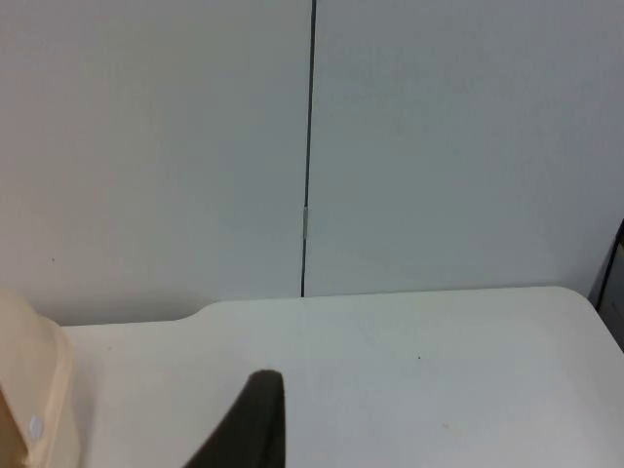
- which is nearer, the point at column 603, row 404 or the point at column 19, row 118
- the point at column 19, row 118
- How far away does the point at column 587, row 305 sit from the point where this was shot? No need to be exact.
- 778 mm
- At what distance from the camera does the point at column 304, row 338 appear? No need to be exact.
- 714 mm
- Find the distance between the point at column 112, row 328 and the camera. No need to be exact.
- 718 mm
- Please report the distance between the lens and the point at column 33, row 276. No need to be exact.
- 701 mm
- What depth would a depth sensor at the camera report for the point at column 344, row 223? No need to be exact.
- 690 mm
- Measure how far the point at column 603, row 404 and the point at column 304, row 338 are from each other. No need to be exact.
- 336 mm
